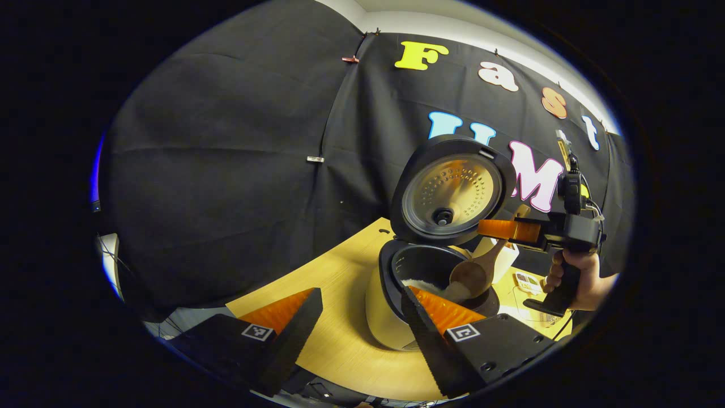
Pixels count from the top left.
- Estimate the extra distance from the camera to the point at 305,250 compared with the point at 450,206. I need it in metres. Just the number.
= 0.686
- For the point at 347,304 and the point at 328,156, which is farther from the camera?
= point at 328,156
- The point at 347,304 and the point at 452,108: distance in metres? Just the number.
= 0.964
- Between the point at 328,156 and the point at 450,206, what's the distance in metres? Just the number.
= 0.759
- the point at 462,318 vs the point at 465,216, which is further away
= point at 465,216
